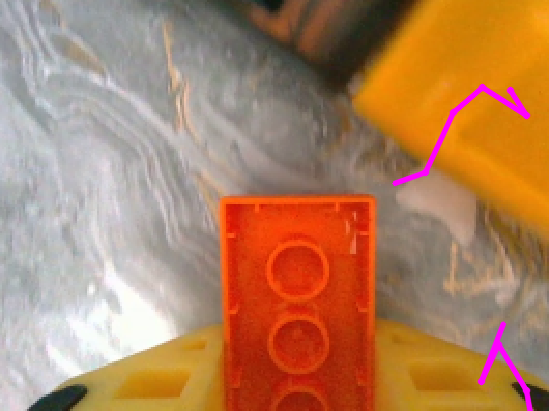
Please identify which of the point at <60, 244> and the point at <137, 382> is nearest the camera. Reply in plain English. From the camera's viewpoint, the closer of the point at <60, 244> and the point at <137, 382> is the point at <137, 382>.
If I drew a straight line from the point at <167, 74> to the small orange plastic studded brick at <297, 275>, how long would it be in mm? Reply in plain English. The real-world distance between the point at <167, 74> and the small orange plastic studded brick at <297, 275> is approximately 56 mm.
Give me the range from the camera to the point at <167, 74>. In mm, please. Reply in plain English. In this image, the depth of the point at <167, 74> is roughly 93 mm.
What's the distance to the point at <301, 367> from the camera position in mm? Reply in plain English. The z-distance from the camera to the point at <301, 367> is 79 mm.
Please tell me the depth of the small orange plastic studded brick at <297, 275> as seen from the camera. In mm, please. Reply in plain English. The distance between the lens and the small orange plastic studded brick at <297, 275> is 82 mm.
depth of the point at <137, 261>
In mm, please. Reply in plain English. The range from the camera to the point at <137, 261> is 98 mm.
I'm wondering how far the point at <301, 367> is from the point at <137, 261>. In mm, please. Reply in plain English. Going straight from the point at <137, 261> to the point at <301, 367> covers 47 mm.
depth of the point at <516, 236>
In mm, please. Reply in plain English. In camera coordinates, the point at <516, 236> has a depth of 92 mm.
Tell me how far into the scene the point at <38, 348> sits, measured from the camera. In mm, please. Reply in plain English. From the lens, the point at <38, 348> is about 102 mm away.
